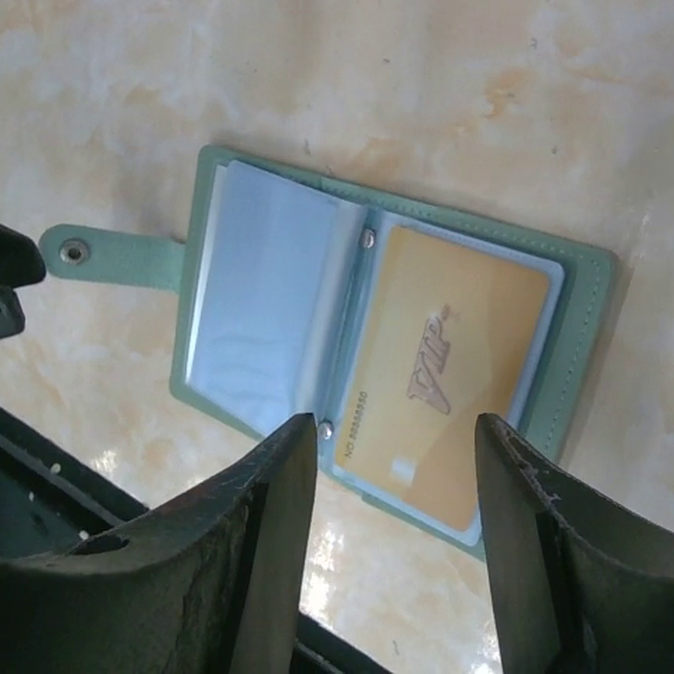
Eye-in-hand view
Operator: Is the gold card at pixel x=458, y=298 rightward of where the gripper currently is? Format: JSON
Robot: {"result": true}
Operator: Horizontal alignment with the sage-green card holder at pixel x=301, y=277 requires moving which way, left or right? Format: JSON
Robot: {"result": "left"}
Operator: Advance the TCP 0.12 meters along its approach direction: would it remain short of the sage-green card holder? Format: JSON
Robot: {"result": false}
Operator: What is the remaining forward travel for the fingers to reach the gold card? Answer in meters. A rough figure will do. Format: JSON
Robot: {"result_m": 0.05}
